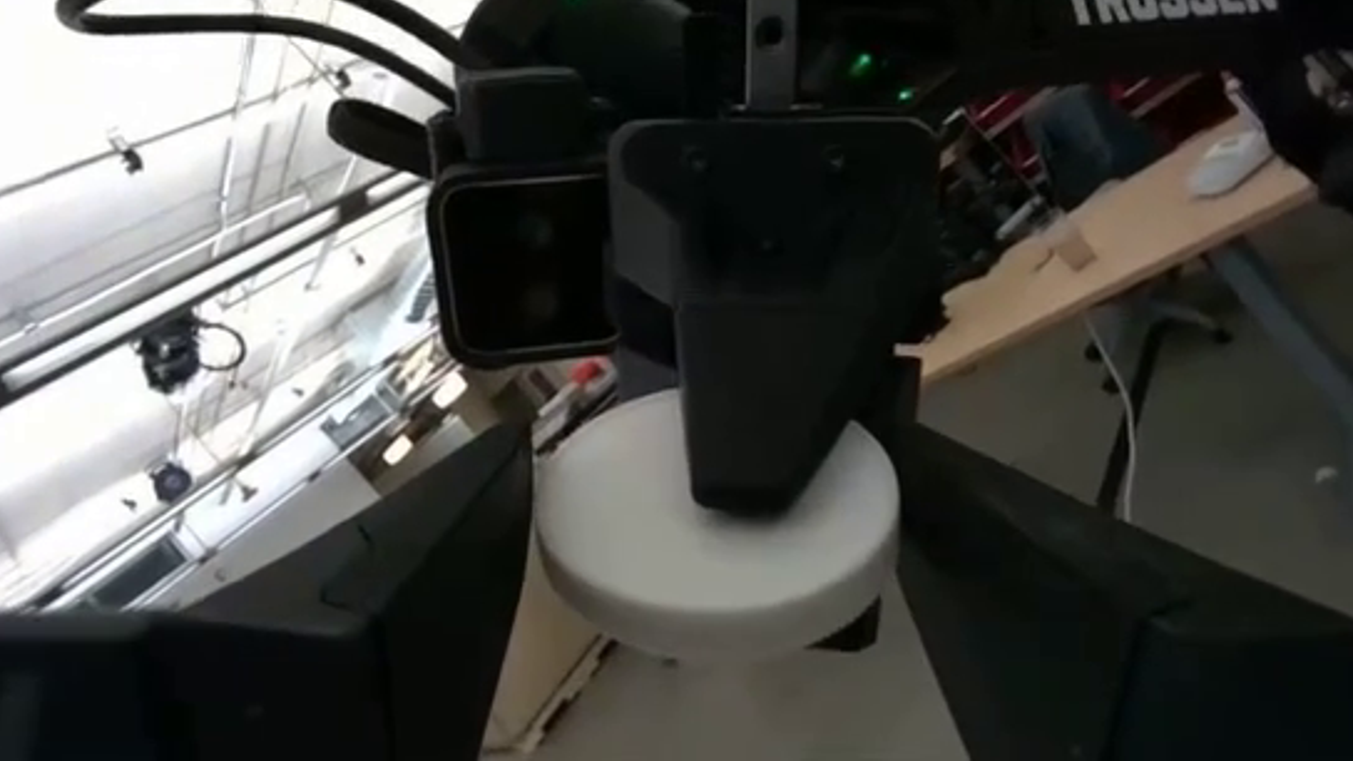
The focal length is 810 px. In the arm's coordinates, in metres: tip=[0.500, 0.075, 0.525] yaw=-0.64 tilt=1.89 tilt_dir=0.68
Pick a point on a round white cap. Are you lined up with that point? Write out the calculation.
Round white cap: at (705, 585)
Where the gripper would land, going straight down: (721, 460)
Gap right in the picture ≈ -0.010 m
Gap up in the picture ≈ -0.022 m
Picture right, in the arm's axes = (cos(yaw), sin(yaw)) = (cos(-0.64), sin(-0.64)) = (0.802, -0.597)
Picture up, in the arm's axes = (-sin(yaw), cos(yaw)) = (0.597, 0.802)
Move = gap right × picture right + gap up × picture up = -0.010 × (0.802, -0.597) + (-0.022) × (0.597, 0.802) = (-0.021, -0.012) m
New position = tip + move = (0.500, 0.075) + (-0.021, -0.012) = (0.479, 0.063) m
Distance to move = √((-0.021)² + (-0.012)²) = 0.024 m
Lined up (within 0.02 m)? 0.024 ≥ 0.02, so no
